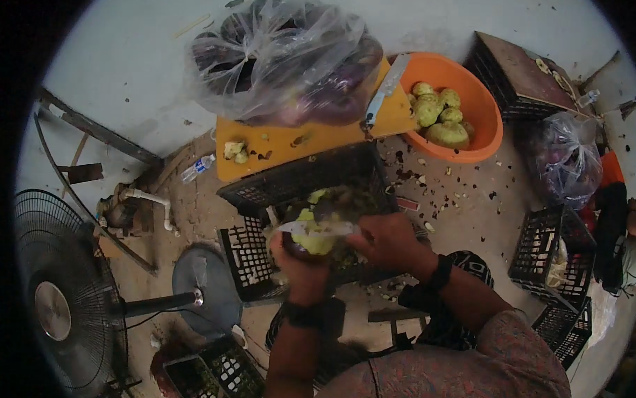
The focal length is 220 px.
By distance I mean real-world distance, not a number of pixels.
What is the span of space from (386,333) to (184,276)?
2.931ft

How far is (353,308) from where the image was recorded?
0.707m

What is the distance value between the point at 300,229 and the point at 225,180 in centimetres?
41.2

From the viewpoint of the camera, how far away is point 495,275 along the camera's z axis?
2.035 feet

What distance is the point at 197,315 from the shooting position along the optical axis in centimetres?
73.0

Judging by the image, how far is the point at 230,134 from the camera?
610 millimetres

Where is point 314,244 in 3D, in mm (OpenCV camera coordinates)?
(-5, 61, 288)

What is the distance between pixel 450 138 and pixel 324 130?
44.2 cm

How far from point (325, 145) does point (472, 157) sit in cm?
47.4

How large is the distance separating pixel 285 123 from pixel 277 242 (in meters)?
0.269

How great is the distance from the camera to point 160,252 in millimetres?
877

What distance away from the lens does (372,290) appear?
0.717m

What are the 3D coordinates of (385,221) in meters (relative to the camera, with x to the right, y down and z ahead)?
(0.094, 0.032, 0.290)

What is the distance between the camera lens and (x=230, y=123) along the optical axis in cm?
62.3

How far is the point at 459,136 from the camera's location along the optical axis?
617 mm

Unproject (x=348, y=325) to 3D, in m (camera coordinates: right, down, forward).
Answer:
(0.101, 0.460, 0.685)

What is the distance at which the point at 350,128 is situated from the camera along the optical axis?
1.822ft

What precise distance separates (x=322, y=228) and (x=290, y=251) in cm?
5.5
